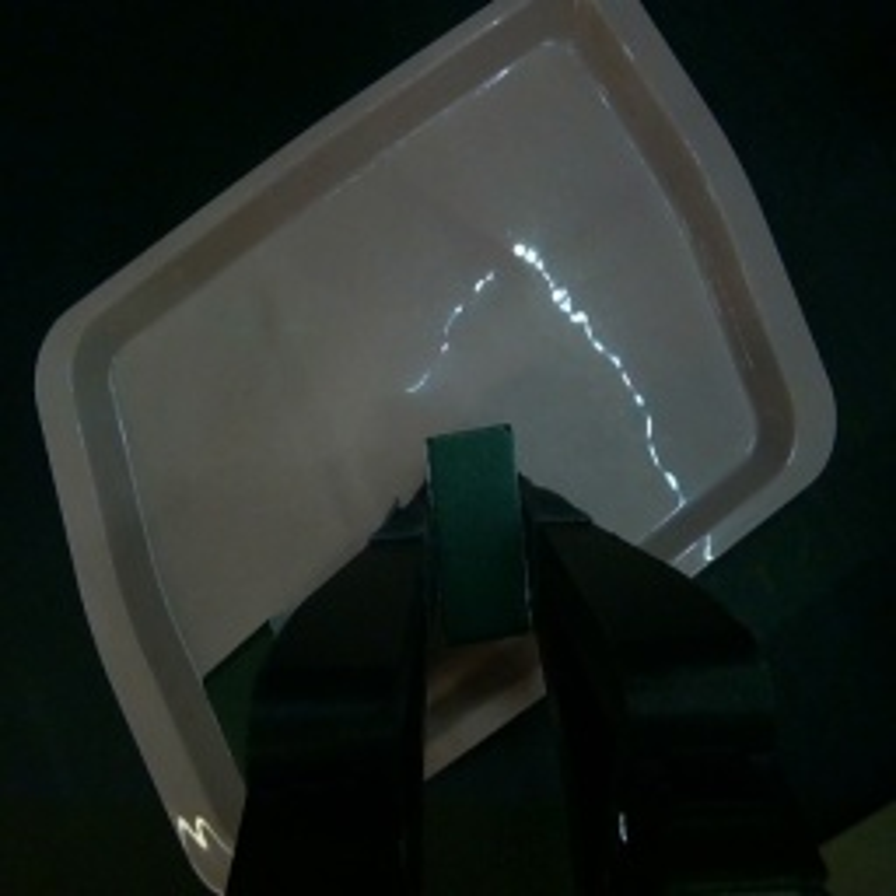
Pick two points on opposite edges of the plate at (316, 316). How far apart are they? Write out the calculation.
True size ≈ 21.7 cm
Opposite edges: (93, 624), (747, 185)
Apparent size = √((747 − 93)² + (624 − 185)²) = 788 px
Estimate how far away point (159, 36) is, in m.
0.196
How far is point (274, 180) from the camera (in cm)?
17.5
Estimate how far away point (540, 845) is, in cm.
15.4
